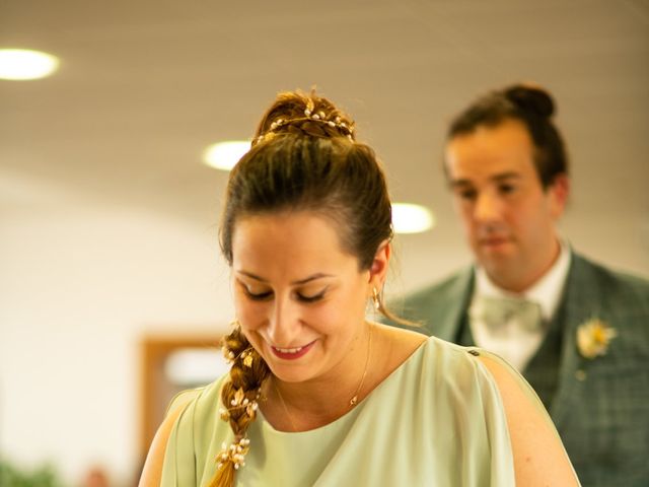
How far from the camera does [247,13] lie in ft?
26.5

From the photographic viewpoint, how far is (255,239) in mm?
3227

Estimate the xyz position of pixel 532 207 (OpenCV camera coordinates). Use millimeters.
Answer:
(560, -97, 5948)

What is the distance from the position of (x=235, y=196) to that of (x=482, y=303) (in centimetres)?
267

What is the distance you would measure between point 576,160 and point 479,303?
7030mm

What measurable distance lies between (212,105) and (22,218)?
770 cm

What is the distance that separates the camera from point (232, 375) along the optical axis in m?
3.72

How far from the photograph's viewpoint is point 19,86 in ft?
33.5

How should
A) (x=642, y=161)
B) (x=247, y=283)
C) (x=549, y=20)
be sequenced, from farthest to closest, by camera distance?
1. (x=642, y=161)
2. (x=549, y=20)
3. (x=247, y=283)

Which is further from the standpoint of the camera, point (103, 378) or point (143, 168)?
point (103, 378)

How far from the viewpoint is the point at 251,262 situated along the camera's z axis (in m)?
3.22

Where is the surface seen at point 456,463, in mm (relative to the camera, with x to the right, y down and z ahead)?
(206, 342, 3450)

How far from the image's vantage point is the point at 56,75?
9.71 m

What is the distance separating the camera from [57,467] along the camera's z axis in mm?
17998

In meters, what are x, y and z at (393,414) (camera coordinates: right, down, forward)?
(0.11, 0.28, 3.59)

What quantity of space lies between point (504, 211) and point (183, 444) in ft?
7.45

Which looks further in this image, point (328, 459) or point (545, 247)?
point (545, 247)

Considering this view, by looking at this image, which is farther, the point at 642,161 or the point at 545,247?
the point at 642,161

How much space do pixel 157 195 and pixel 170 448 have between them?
11359mm

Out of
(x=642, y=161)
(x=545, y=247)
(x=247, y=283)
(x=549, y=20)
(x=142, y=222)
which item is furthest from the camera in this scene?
(x=142, y=222)

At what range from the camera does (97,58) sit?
30.1 ft

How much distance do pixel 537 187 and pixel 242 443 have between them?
8.30ft

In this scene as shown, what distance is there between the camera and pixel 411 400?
360 centimetres
